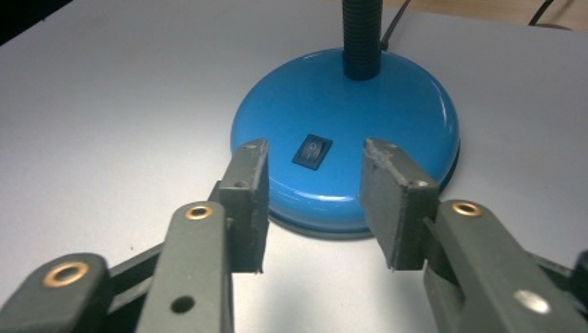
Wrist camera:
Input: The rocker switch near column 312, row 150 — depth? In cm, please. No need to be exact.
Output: Estimated at 17 cm.
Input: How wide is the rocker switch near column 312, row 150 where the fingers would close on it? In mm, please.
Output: About 16 mm.
